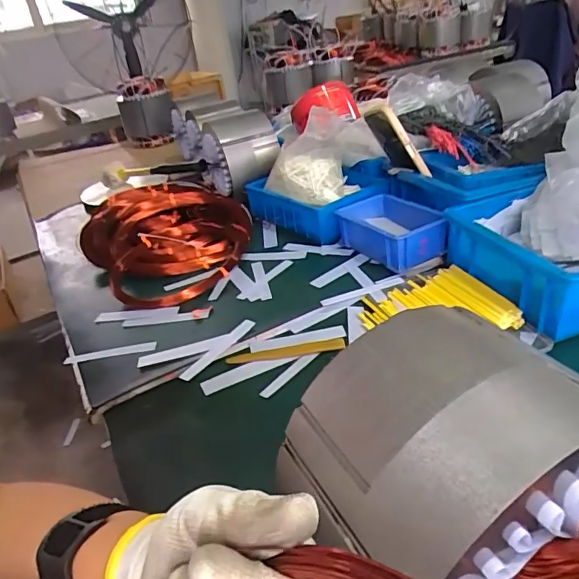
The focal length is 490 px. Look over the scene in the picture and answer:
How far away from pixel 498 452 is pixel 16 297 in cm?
245.1

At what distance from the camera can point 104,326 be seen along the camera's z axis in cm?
63.4

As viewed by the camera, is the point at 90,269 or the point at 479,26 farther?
the point at 479,26

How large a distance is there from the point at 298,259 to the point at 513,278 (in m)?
0.301

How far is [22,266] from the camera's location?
7.384 feet

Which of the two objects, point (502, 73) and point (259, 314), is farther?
point (502, 73)

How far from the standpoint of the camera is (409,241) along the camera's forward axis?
2.000 feet

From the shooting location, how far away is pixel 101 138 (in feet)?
5.728

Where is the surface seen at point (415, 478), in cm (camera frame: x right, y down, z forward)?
(4.8, 7.1, 18.4)

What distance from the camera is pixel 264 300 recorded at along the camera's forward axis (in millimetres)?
629

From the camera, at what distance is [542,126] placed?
2.317 ft

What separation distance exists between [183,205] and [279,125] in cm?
36.8

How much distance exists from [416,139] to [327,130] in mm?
153

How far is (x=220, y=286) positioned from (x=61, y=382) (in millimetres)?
1425

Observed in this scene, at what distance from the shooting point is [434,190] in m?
0.679

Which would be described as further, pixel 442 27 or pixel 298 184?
pixel 442 27

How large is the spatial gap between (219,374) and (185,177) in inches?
23.76

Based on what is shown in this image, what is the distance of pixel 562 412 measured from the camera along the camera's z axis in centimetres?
18.5

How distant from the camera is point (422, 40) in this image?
199.1cm

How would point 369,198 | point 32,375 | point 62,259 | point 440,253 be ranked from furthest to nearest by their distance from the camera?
point 32,375 > point 62,259 > point 369,198 > point 440,253

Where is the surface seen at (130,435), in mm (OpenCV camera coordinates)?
(-153, 141, 470)

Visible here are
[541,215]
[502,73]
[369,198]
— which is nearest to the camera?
[541,215]

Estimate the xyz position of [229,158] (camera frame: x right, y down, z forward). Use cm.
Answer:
(-11.0, -24.2, 89.5)
